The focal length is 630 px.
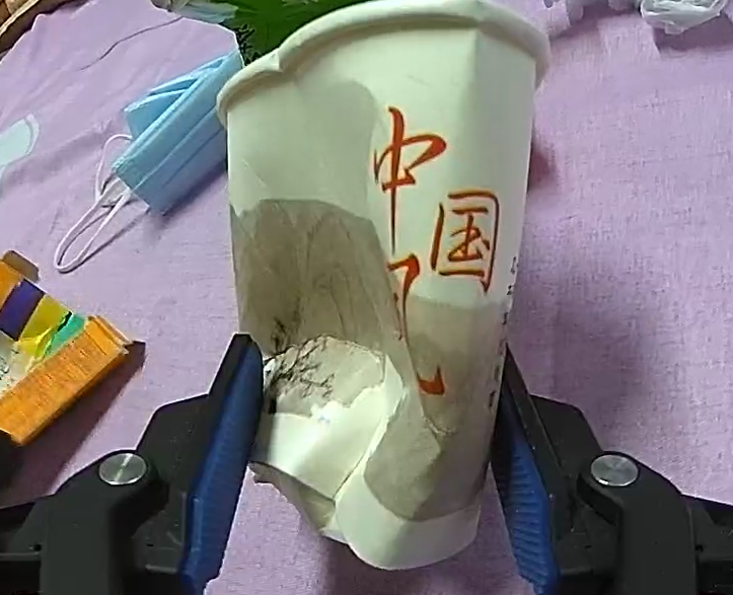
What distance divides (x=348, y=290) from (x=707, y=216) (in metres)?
0.100

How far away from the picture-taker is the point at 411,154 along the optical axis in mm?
80

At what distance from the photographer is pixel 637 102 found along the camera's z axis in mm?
173

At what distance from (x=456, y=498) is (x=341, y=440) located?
21 millimetres

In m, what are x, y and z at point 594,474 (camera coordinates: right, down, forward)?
(0.031, 0.025, 0.079)

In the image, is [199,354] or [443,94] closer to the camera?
[443,94]

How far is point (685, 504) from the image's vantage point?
0.072 metres

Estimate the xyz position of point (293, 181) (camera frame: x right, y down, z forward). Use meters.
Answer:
(-0.012, -0.019, 0.100)

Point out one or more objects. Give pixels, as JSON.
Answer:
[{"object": "crumpled paper cup", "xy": [382, 263]}]

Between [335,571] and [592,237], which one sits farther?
[592,237]

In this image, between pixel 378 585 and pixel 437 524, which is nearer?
pixel 437 524

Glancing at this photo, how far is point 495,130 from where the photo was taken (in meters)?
0.080

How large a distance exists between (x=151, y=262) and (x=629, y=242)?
0.563 feet

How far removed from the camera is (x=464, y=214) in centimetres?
8.0

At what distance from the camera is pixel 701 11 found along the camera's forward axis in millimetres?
161

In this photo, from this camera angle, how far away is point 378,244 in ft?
0.300

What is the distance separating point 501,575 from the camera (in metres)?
0.116

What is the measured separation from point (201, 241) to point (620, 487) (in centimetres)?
18.4
